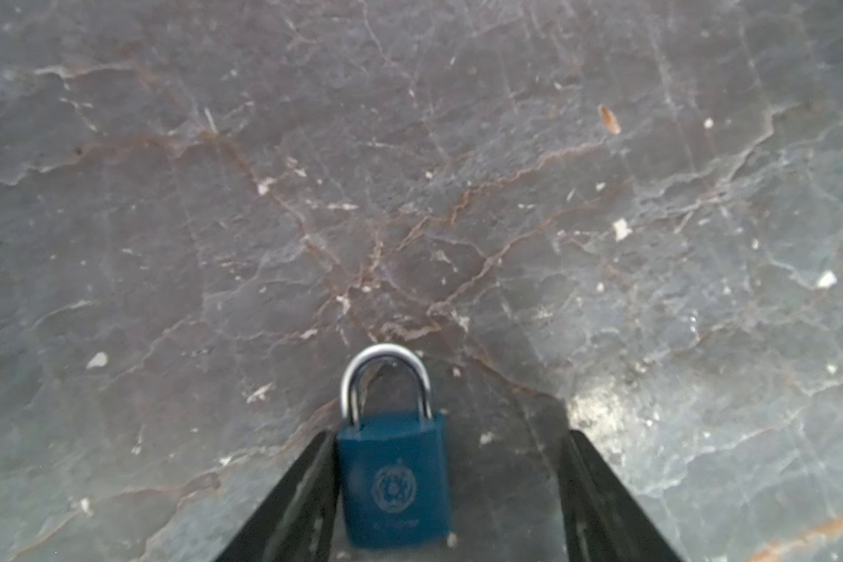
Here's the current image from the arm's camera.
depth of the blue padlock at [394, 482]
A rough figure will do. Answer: 88 millimeters
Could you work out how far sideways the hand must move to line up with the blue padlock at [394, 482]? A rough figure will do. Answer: left 11 millimeters
